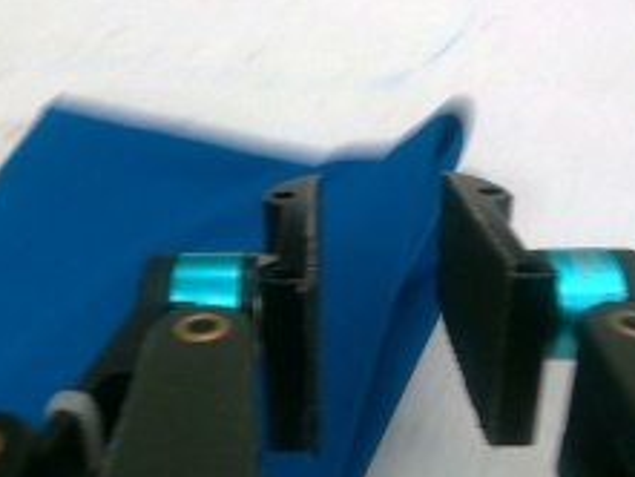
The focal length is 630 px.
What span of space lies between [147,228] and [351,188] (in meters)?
0.065

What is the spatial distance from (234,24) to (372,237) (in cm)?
13.1

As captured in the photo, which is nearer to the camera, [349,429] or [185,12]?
[349,429]

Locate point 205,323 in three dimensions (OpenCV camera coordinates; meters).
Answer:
(-0.013, 0.010, 0.074)

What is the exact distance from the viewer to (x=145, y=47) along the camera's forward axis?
26.1 centimetres

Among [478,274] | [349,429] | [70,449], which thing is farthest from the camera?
[349,429]

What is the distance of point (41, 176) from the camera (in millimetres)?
219

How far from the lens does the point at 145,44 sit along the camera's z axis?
0.262 metres

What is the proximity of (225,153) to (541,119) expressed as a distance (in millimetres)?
100

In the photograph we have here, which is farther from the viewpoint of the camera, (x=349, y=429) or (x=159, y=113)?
(x=159, y=113)

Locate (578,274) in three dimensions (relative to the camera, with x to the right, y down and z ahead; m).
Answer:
(0.034, 0.005, 0.082)

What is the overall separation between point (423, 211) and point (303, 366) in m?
0.095

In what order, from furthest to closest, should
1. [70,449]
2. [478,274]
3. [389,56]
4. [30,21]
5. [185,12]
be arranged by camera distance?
[30,21] → [185,12] → [389,56] → [478,274] → [70,449]

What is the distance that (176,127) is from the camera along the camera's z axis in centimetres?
22.3

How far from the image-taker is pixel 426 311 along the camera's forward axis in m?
0.157

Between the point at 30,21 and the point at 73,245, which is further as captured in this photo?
the point at 30,21

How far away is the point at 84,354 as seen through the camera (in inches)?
6.87

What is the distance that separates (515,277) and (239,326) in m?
0.035

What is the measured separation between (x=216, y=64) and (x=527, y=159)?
12.6 cm

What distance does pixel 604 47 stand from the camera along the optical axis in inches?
7.69

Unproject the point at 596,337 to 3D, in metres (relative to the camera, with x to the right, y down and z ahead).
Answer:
(0.031, 0.011, 0.069)

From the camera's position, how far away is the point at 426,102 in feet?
0.660

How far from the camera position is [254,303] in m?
0.083
